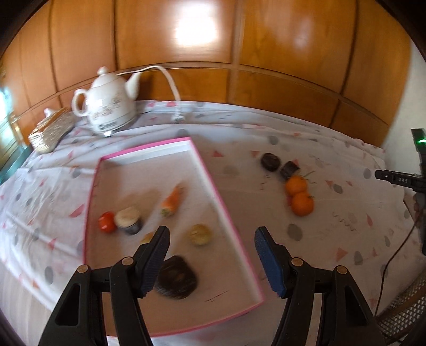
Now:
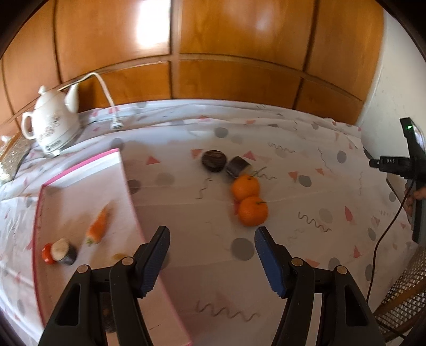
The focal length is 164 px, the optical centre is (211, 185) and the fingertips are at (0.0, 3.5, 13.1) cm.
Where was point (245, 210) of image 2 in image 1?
[298, 202]
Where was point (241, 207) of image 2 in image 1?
[294, 200]
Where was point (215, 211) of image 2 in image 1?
[274, 201]
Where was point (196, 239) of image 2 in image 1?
[260, 220]
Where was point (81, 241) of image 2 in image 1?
[148, 212]
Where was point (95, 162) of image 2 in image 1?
[165, 145]
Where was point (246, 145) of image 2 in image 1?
[293, 153]
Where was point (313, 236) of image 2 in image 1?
[342, 232]
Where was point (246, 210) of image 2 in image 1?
[299, 202]
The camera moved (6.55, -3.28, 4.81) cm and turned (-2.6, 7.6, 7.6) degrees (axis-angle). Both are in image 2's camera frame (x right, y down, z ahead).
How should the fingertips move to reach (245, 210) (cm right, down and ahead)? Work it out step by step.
Match in image 1: (298, 202)
Lens distortion: too large to triangulate
Estimated depth ≈ 20.3 cm
Right of the camera = (x - centre x) · depth / focal length = (245 - 211) · 20.3 / 164 = 4.2 cm
Down from the camera = (y - centre y) · depth / focal length = (210 - 185) · 20.3 / 164 = 3.1 cm
From the fingertips = (right, down, depth) - fingertips = (4.2, 3.1, 20.3) - (0.0, 3.5, 13.1) = (4.2, -0.4, 7.2) cm
Would closing now pinch that exact spot? no
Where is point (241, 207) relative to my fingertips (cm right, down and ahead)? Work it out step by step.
Match in image 1: (294, 200)
Lens distortion: too large to triangulate
Estimated depth ≈ 20.8 cm
Right of the camera = (x - centre x) · depth / focal length = (241 - 211) · 20.8 / 164 = 3.8 cm
Down from the camera = (y - centre y) · depth / focal length = (207 - 185) · 20.8 / 164 = 2.8 cm
From the fingertips = (right, down, depth) - fingertips = (3.8, 2.8, 20.8) - (0.0, 3.5, 13.1) = (3.8, -0.7, 7.7) cm
Would closing now pinch that exact spot? no
